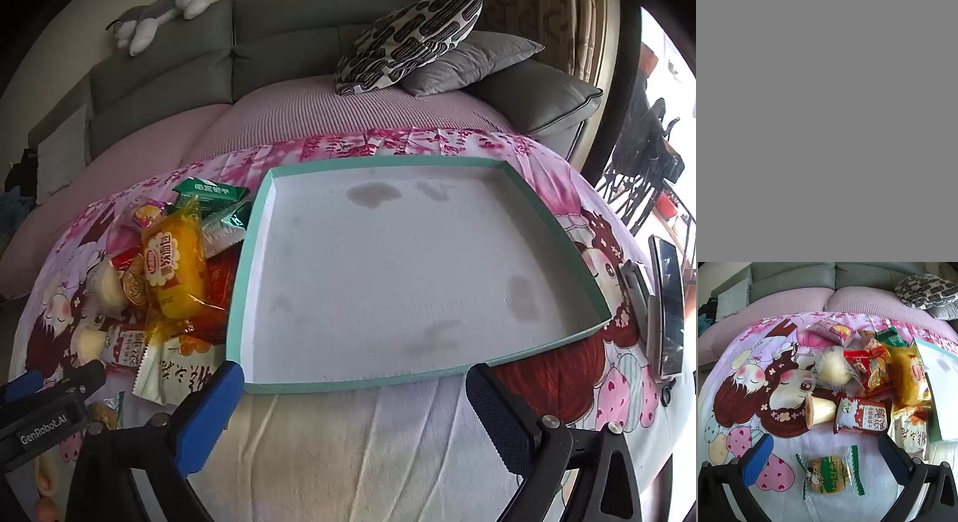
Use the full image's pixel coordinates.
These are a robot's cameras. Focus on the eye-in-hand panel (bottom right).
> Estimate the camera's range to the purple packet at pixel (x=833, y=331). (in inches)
9.2 in or so.
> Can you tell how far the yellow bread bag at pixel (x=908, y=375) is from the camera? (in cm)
Maybe 12.9 cm.
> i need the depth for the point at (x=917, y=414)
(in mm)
It's about 143 mm away.
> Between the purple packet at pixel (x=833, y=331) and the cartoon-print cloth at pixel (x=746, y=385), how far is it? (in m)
0.211 m
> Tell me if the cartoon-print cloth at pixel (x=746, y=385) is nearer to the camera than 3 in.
no
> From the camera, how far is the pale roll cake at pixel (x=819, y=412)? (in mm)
Somewhere near 150 mm.
